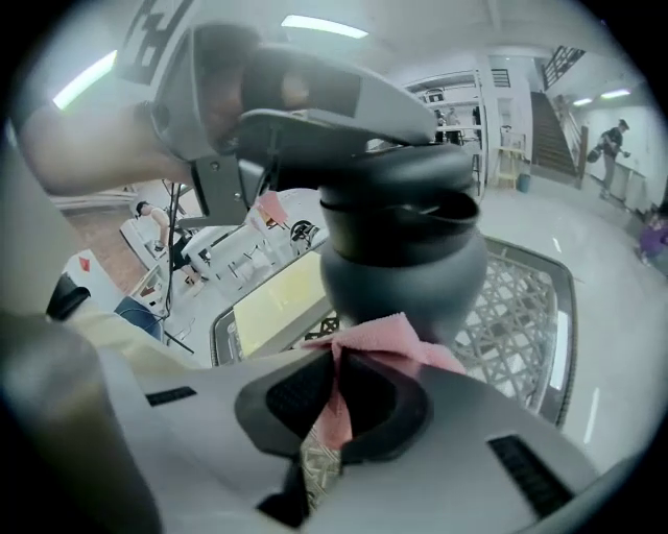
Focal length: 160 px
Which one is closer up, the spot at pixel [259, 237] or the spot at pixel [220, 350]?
The spot at pixel [220, 350] is closest.
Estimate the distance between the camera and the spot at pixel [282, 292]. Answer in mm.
294mm from the camera.
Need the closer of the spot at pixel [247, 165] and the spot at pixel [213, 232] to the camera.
The spot at pixel [247, 165] is closer.
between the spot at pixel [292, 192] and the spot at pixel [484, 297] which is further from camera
My answer is the spot at pixel [292, 192].
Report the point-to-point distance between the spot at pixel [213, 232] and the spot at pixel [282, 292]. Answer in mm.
approx 943mm
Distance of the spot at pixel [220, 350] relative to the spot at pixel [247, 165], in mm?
374mm
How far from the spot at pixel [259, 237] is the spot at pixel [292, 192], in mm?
4696mm
